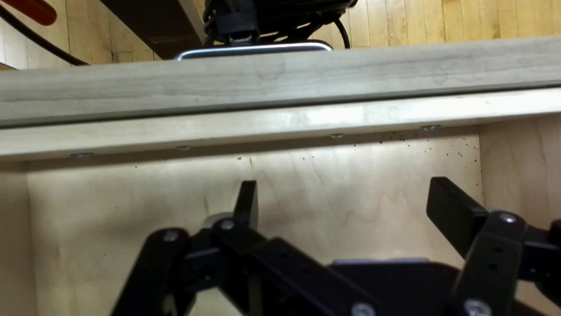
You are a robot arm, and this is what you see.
- the spot at pixel (492, 187) depth value: 241 mm.
- the drawer at (280, 120)–the spot at pixel (109, 77) distance: 74 mm.
- measured depth of the drawer at (280, 120): 151 mm.
